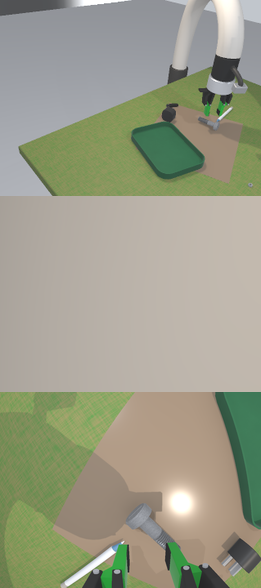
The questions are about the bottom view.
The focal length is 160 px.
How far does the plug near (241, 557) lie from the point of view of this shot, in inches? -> From where the picture was taken, the plug near (241, 557) is about 6.2 in away.
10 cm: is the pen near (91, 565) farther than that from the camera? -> Yep.
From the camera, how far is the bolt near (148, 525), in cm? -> The range from the camera to the bolt near (148, 525) is 16.5 cm.
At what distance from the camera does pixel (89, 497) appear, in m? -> The range from the camera to pixel (89, 497) is 0.185 m.
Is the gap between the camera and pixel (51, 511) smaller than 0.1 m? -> Nope.
